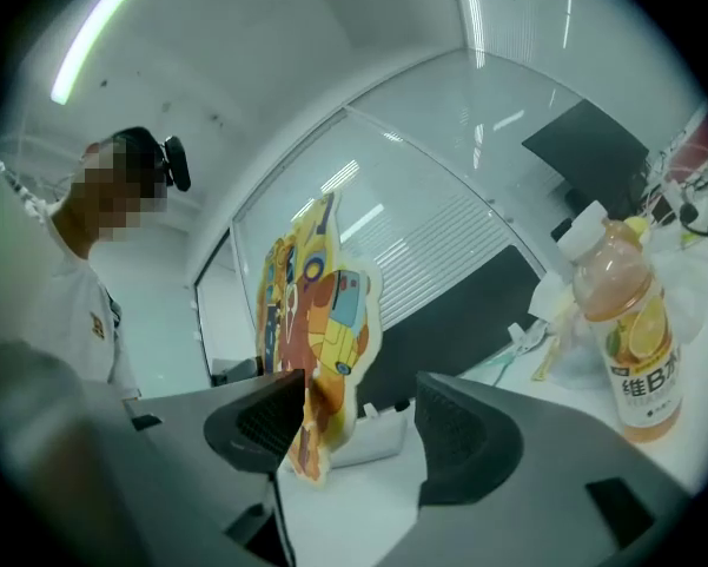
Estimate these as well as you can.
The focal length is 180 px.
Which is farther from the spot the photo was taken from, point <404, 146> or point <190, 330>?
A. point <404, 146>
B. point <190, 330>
B. point <190, 330>
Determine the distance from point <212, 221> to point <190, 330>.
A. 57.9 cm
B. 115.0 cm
B. 115.0 cm
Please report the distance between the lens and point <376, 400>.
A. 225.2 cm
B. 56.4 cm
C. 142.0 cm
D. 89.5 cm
B. 56.4 cm
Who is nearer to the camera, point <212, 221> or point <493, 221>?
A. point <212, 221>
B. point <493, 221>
B. point <493, 221>
